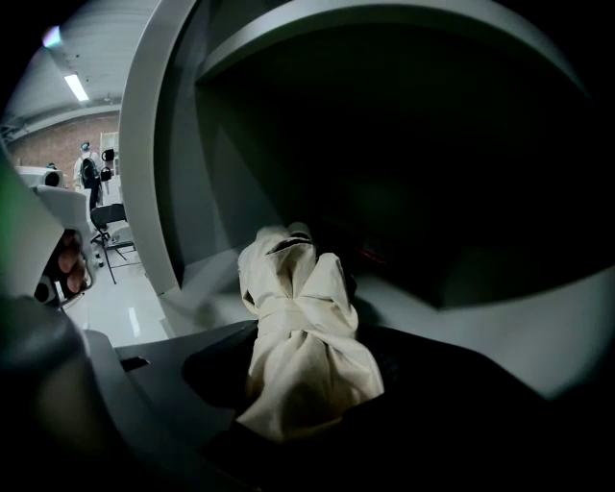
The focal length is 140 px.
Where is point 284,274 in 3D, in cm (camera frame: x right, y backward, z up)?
(-1.3, -8.8, -1.7)

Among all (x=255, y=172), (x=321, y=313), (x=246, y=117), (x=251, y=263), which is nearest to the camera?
(x=321, y=313)

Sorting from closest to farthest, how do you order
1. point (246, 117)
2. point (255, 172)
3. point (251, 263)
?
1. point (251, 263)
2. point (246, 117)
3. point (255, 172)

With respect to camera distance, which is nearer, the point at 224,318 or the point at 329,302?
the point at 329,302

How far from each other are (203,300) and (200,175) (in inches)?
5.03

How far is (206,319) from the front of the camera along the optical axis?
11.1 cm

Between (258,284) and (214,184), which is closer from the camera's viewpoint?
(258,284)

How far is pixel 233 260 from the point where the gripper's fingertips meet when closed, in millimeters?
116

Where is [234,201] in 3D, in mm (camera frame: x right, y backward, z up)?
(-92, -170, 60)

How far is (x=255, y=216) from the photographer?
0.688ft

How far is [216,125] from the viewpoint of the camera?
0.350ft

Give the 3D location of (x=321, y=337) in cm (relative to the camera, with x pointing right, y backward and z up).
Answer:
(0.7, -6.1, -4.2)

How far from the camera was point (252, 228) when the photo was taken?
21.3cm

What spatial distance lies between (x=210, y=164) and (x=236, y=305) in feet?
0.483

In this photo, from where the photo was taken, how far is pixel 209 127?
0.102m

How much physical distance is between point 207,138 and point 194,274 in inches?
5.82

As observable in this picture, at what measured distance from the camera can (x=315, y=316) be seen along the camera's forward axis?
6.9 centimetres

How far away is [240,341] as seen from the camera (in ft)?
0.201

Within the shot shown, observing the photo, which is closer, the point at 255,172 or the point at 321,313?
the point at 321,313

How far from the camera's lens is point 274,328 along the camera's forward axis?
66 mm

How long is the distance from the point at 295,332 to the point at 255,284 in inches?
1.62

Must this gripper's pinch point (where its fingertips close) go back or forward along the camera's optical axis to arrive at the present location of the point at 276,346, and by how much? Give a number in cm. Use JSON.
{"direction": "back", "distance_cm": 4.8}

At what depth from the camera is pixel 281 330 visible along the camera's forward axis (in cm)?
6.4

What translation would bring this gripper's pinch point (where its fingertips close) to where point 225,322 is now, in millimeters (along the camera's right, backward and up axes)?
(-67, -8, -15)

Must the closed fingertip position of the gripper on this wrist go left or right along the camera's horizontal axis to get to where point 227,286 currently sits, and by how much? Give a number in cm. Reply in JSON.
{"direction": "left", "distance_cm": 7.9}
